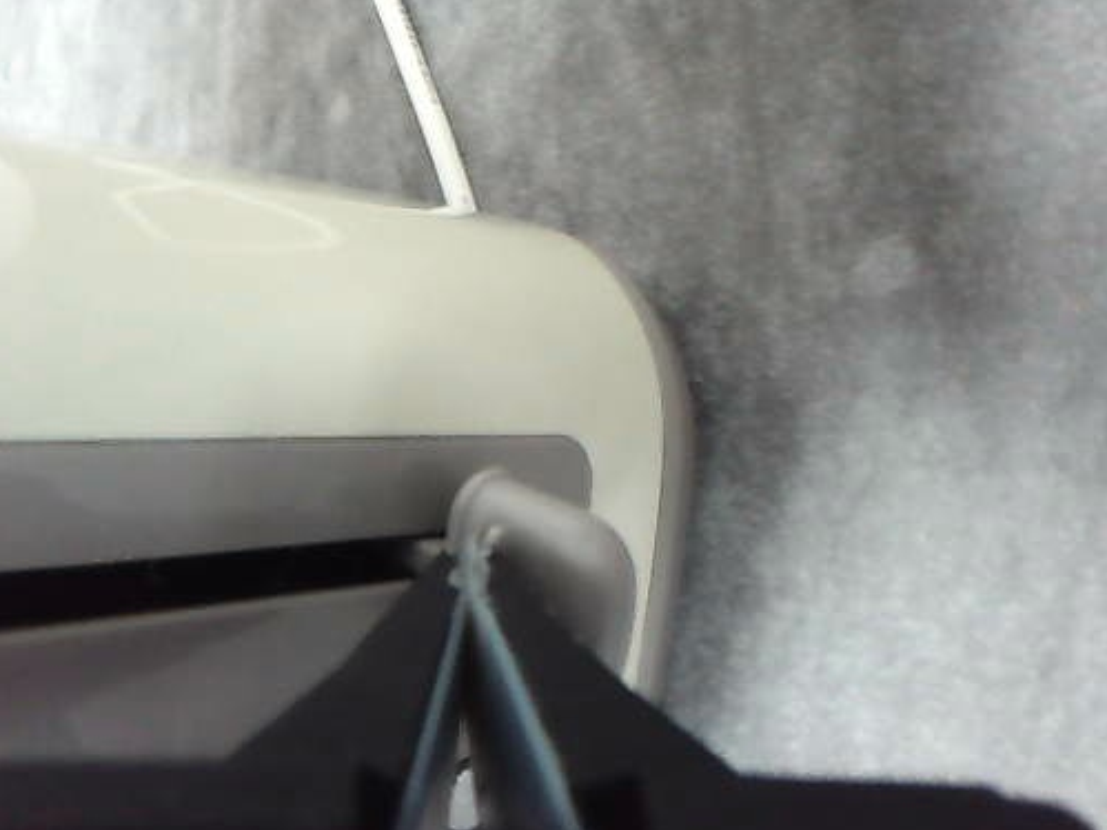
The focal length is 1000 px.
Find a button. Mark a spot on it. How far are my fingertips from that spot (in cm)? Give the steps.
Where the fingertips would meet: at (488, 571), depth: about 13.4 cm
Button: at (540, 542), depth: about 13.3 cm
Forward = object depth - fingertip depth = 13.3 - 13.4 = -0.1 cm
Right of the fingertips: about 0.7 cm
Down from the fingertips: about -0.4 cm
Distance = sqrt(forward^2 + right^2 + down^2) = sqrt((-0.1)^2 + 0.7^2 + (-0.4)^2) = 0.8 cm
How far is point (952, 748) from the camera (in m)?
0.16
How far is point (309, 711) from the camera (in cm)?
8.8
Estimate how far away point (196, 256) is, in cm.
12.5
